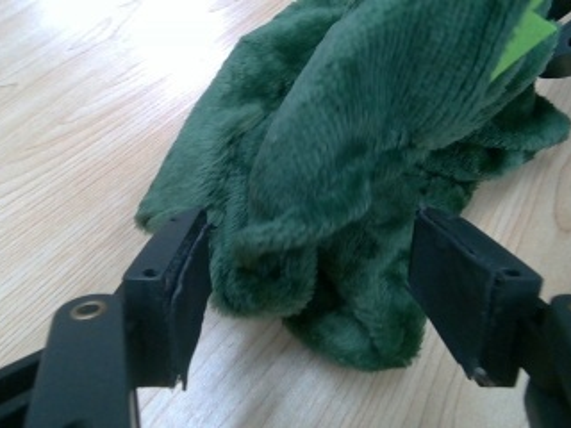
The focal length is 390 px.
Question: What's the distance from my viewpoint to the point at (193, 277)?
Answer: 3.3 inches

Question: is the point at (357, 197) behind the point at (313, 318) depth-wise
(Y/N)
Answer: N

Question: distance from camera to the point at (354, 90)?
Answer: 3.9 inches

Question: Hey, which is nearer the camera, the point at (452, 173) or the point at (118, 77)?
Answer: the point at (452, 173)

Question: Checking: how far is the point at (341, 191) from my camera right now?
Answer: 3.6 inches

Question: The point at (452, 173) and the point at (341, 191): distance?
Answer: 3.4 inches

